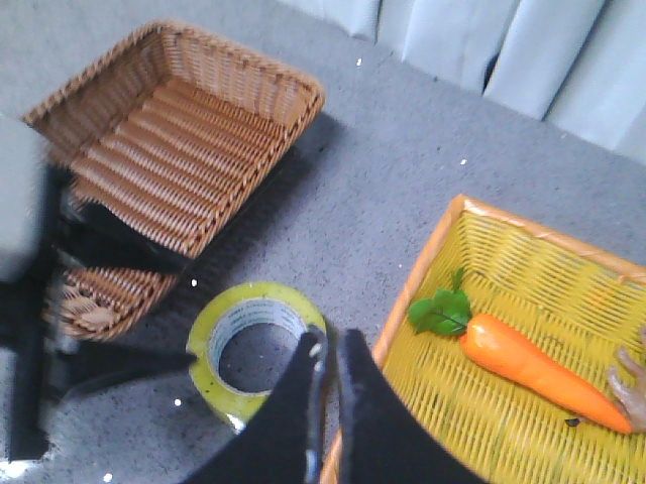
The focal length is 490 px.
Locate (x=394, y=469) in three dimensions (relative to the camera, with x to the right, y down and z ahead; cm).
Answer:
(0.9, 3.0, 6.3)

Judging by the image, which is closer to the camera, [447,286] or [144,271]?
[144,271]

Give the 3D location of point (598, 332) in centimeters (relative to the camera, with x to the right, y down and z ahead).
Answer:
(24.0, 8.9, 44.1)

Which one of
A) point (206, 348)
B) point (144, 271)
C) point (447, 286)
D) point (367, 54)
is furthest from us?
point (367, 54)

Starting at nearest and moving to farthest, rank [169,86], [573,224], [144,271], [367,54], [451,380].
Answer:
[144,271], [451,380], [573,224], [169,86], [367,54]

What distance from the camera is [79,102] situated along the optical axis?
0.520 meters

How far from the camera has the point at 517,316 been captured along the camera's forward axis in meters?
0.449

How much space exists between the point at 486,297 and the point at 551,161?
21.1 centimetres

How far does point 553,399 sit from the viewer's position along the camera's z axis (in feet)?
1.284

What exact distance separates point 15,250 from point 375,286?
32.1cm

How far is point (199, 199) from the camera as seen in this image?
508 mm

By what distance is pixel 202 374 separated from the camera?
37.6 centimetres

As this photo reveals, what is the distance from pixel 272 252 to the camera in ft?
1.617

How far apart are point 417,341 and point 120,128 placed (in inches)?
15.68

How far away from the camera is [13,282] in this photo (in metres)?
0.235

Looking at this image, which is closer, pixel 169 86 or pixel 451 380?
pixel 451 380

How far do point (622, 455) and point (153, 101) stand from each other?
57.7 cm

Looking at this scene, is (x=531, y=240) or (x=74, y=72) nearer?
(x=531, y=240)

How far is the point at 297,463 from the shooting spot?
65mm

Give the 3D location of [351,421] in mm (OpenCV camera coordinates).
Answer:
(4, 29, 75)

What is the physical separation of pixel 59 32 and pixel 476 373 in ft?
2.207

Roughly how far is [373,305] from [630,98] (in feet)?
1.164

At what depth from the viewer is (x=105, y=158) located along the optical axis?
1.752ft
